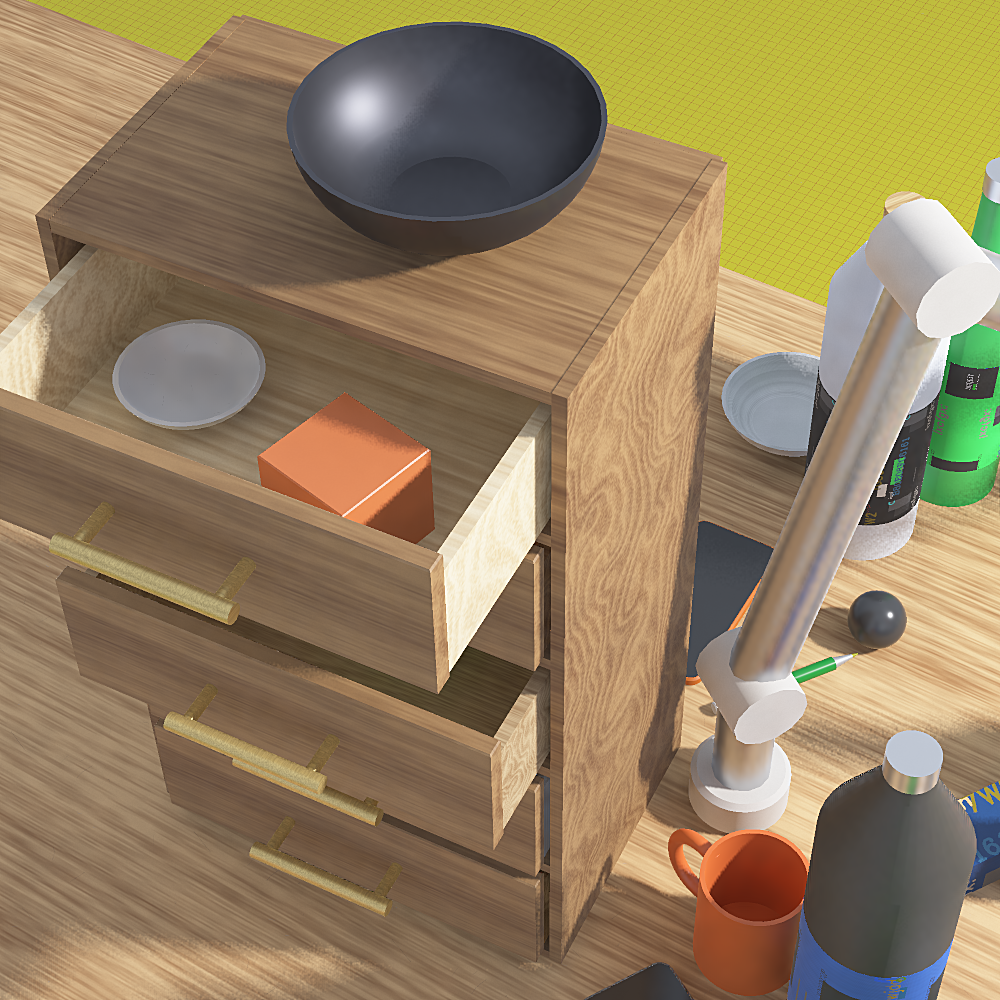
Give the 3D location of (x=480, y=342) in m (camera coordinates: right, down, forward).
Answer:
(-0.009, -0.076, 1.033)

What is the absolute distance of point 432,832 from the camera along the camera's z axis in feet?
4.354

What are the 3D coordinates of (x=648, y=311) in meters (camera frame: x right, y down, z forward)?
(0.075, -0.095, 1.079)

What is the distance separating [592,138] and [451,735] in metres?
0.323

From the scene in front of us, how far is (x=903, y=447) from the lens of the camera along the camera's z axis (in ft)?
5.026

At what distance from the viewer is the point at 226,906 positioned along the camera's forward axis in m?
1.425

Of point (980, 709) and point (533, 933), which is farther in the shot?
point (980, 709)

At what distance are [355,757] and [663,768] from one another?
1.132 feet

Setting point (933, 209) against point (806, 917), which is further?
point (806, 917)

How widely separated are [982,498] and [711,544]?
0.221 m

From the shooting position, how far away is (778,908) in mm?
1406

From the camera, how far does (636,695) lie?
4.378 ft

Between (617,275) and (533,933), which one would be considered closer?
(617,275)

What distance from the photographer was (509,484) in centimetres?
101.6

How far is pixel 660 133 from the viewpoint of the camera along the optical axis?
3165 millimetres

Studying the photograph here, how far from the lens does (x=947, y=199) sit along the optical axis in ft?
10.021

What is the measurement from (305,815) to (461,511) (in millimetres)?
374

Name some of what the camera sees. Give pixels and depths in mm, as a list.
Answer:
- bottle [884, 881]: 1148 mm
- bowl [447, 135]: 1129 mm
